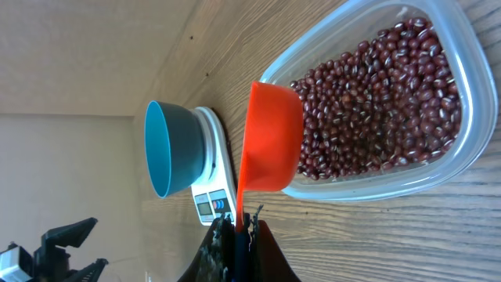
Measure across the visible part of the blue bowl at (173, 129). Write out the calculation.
True size: about 14.0 cm
Opposite edges: (174, 105), (174, 193)
Size in pixels = 193 - 105 = 88 px
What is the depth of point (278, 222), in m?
0.338
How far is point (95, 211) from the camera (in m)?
1.019
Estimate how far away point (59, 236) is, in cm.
46.1
